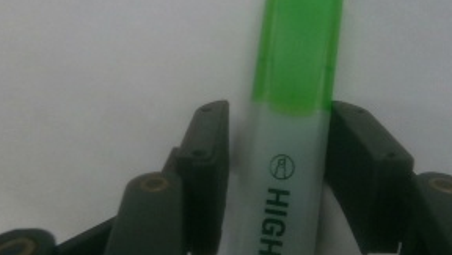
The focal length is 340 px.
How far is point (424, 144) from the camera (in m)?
0.107
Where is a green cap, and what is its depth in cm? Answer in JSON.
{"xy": [295, 71], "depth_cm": 10.1}
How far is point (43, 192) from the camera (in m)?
0.114
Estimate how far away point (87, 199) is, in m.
0.113
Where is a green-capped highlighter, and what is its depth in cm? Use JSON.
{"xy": [281, 169], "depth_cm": 8.3}
